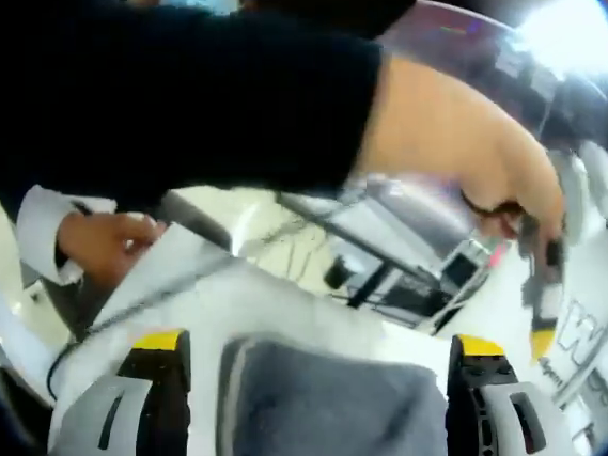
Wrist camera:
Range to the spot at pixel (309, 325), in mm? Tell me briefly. The spot at pixel (309, 325) sits 251 millimeters from the camera.
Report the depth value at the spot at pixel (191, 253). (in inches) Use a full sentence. Looking through the camera, the spot at pixel (191, 253) is about 9.1 inches away.
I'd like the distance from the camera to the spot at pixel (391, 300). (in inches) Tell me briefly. The spot at pixel (391, 300) sits 79.0 inches from the camera.
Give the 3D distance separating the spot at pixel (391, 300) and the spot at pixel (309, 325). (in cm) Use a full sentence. The vector from the spot at pixel (391, 300) to the spot at pixel (309, 325) has a length of 203.6 centimeters.
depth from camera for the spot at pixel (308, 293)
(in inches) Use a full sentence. The z-distance from the camera to the spot at pixel (308, 293) is 12.4 inches.
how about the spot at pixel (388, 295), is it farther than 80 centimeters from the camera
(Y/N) Y.
